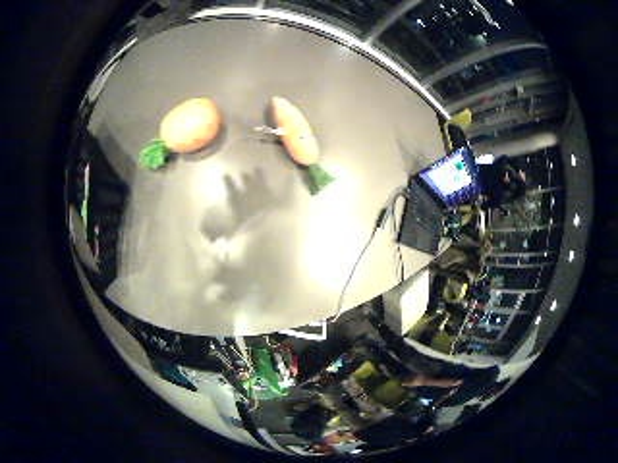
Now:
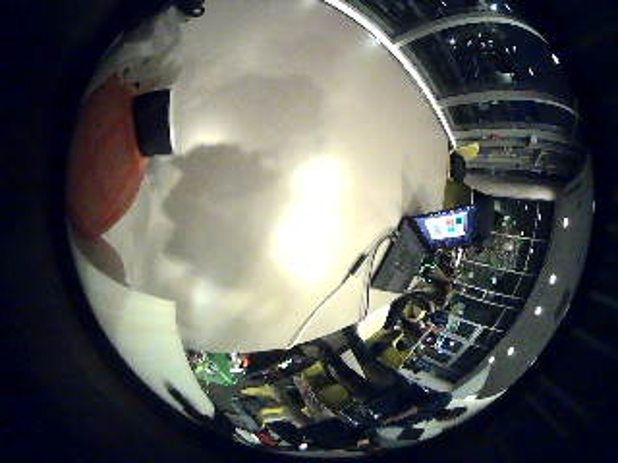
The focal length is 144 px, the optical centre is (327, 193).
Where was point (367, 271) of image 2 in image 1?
[392, 226]
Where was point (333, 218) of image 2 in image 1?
[350, 178]
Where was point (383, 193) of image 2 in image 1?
[386, 158]
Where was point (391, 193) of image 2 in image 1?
[392, 158]
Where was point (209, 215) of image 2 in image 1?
[262, 180]
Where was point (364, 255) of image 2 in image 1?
[384, 209]
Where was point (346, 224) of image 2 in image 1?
[362, 182]
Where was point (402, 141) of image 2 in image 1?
[390, 117]
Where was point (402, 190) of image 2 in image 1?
[402, 155]
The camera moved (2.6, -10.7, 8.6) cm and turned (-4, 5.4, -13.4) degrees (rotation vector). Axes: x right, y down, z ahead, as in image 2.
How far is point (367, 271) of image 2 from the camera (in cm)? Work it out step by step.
In image 1: (392, 226)
Lens distortion: too large to triangulate
Depth ~ 37.9 cm
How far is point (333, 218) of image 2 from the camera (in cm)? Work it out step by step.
In image 1: (350, 178)
Lens distortion: small
Corrected for the turn = (350, 178) rotated by (4, -5.4, 13.4) degrees = (340, 172)
Shift in y = 172 - 218 = -46 px
Pixels from centre = 172 - 193 = -21 px
Depth = (focal length * move down - pixels from centre * move ahead) / shift = (144 * (-10.7) - (-21) * 8.6) / (-46) = (-1540.8 - (-180.6)) / (-46) = -1360.2 / (-46) = 29.6 cm
